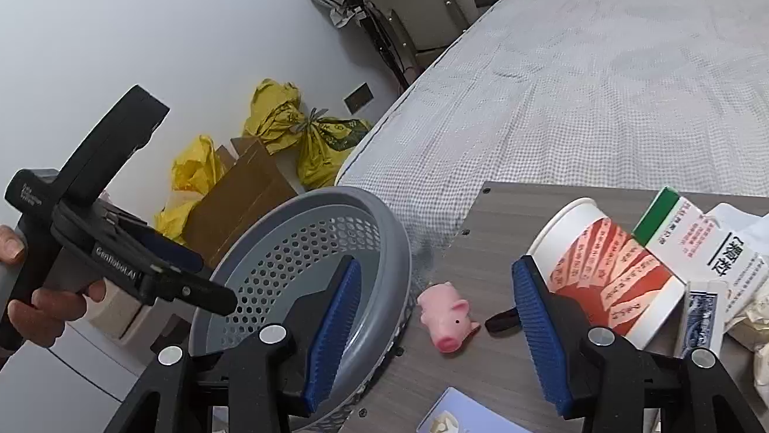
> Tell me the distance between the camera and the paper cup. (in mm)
159 mm.
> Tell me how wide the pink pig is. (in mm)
31 mm.
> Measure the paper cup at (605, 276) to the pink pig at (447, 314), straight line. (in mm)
101 mm.
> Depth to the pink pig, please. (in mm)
215 mm.
